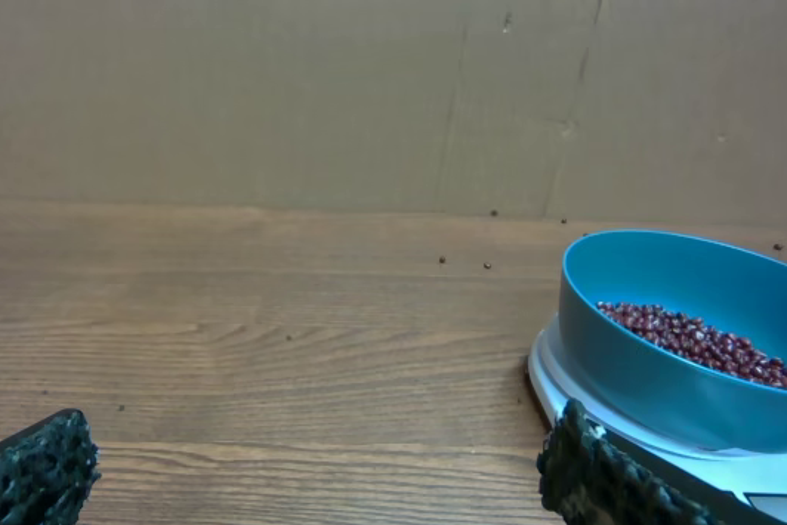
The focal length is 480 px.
* **tip-to-scale at (758, 475) offset (m):** 0.24 right / 0.15 down / 0.12 forward
* **lateral correction for the blue scoop at (691, 274):** right
